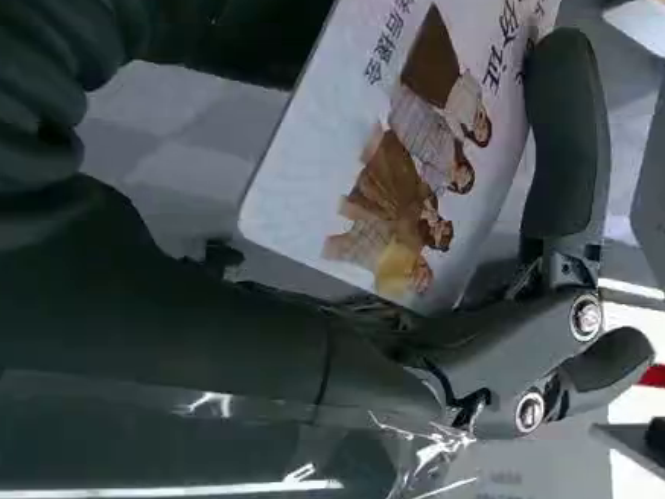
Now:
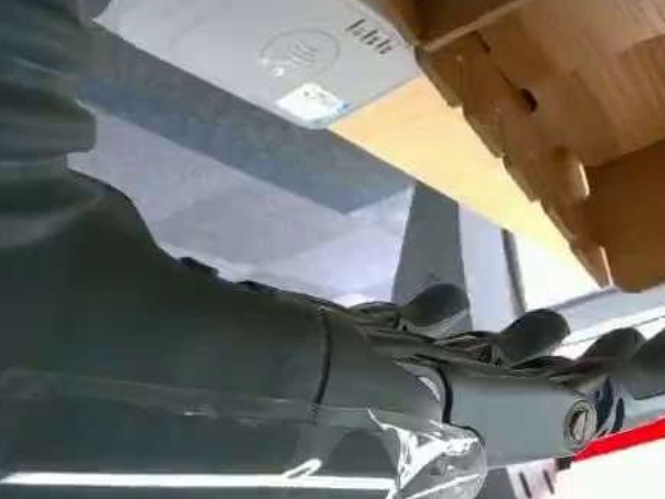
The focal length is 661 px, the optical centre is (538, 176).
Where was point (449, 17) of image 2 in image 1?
out of view
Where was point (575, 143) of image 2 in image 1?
out of view
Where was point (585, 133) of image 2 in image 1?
out of view
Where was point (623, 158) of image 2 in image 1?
out of view
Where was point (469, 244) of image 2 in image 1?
out of view
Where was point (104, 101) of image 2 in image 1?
hidden
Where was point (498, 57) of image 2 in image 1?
out of view
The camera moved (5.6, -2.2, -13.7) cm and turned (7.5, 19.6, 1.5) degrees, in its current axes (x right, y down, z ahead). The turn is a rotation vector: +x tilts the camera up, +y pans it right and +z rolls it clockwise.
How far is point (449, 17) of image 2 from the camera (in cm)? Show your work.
Match in image 1: out of view, so can't triangulate
Depth by eye ≈ 19.9 cm
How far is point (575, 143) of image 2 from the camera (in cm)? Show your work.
Match in image 1: out of view, so can't triangulate
Depth by eye ≈ 28.9 cm
